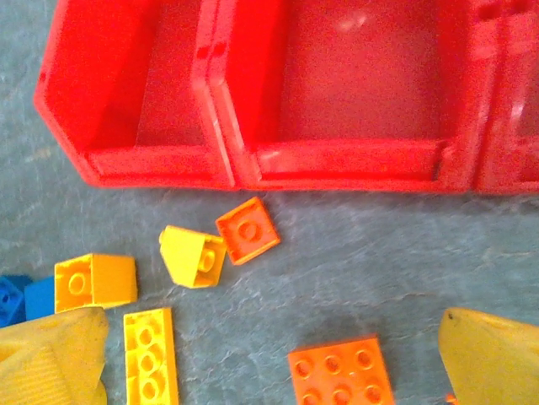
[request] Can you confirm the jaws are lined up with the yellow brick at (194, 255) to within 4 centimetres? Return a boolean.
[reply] False
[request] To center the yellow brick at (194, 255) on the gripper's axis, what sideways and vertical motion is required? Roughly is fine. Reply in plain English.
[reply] The sideways and vertical offset from the gripper's axis to the yellow brick at (194, 255) is 5 centimetres left and 4 centimetres down.
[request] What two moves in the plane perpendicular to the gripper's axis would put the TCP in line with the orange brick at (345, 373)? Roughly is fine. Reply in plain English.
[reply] It's 4 centimetres right and 8 centimetres down in the gripper's frame.
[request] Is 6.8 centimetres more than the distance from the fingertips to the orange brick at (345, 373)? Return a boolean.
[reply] False
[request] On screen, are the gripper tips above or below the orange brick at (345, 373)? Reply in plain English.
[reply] The gripper tips appear above the orange brick at (345, 373) in the picture.
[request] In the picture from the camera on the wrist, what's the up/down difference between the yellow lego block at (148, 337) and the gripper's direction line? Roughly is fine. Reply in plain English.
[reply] Move 10 centimetres down.
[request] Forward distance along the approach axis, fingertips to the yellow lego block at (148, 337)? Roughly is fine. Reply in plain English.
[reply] Approx. 9 centimetres.
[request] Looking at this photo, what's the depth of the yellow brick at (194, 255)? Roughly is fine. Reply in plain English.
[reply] It's 19 centimetres away.
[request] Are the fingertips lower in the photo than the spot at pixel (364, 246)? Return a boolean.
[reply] True.
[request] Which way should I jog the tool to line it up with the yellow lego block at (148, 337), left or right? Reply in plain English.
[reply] For the yellow lego block at (148, 337), it's left.
